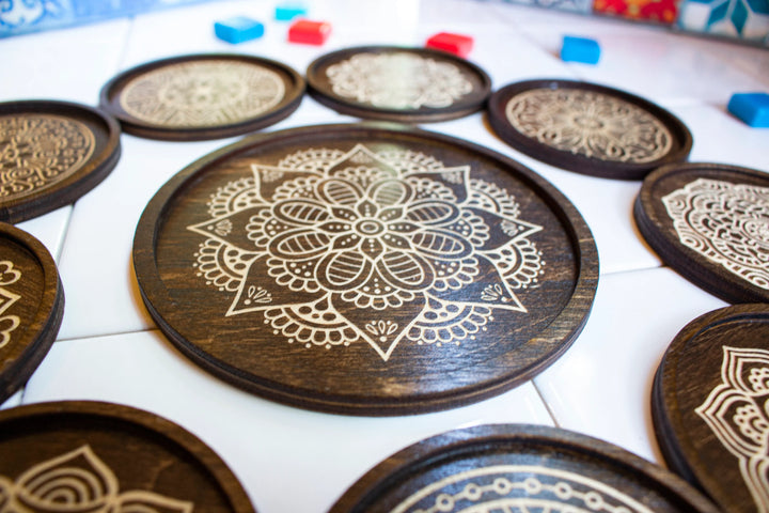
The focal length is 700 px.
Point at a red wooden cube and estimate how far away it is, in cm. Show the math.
Location: (451, 43)
Edges: (427, 40), (471, 46)
Size in the image = sqrt((471 - 427)**2 + (46 - 40)**2) = 44 px
Real size ~ 2.0 cm
Distance = focal length * real size / size in the image = 700 * 2.0 / 44 = 31.8 cm
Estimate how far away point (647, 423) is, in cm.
15.6
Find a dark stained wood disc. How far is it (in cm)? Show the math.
Location: (364, 268)
Edges: (134, 255), (595, 281)
Size in the image = sqrt((595 - 134)**2 + (281 - 255)**2) = 462 px
Real size ~ 12.2 cm
Distance = focal length * real size / size in the image = 700 * 12.2 / 462 = 18.5 cm
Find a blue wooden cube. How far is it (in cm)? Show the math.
Location: (238, 29)
Edges: (214, 30), (263, 29)
Size in the image = sqrt((263 - 214)**2 + (30 - 29)**2) = 49 px
Real size ~ 2.2 cm
Distance = focal length * real size / size in the image = 700 * 2.2 / 49 = 31.4 cm
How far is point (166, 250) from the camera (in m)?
0.185
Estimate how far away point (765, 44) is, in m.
0.341
